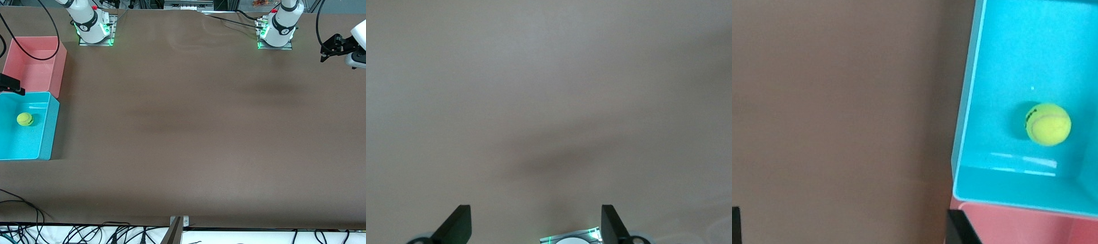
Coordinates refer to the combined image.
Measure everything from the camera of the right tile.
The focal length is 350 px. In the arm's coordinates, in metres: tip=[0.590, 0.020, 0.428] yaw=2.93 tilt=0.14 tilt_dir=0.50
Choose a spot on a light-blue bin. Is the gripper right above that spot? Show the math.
Light-blue bin: pixel (968, 90)
Spot straight below the gripper: (888, 72)
Error right in the image ≈ 0.120 m
Error up in the image ≈ -0.014 m
Image right, in the arm's axes = (cos(yaw), sin(yaw)) = (cos(2.93), sin(2.93)) = (-0.978, 0.210)
Image up, in the arm's axes = (-sin(yaw), cos(yaw)) = (-0.210, -0.978)
Move = error right × image right + error up × image up = 0.120 × (-0.978, 0.210) + (-0.014) × (-0.210, -0.978) = (-0.114, 0.039) m
Target = tip + move = (0.590, 0.020) + (-0.114, 0.039) = (0.476, 0.059) m
Length of the move = √((-0.114)² + 0.039²) = 0.120 m
Lined up (within 0.02 m)? 0.120 ≥ 0.02, so no
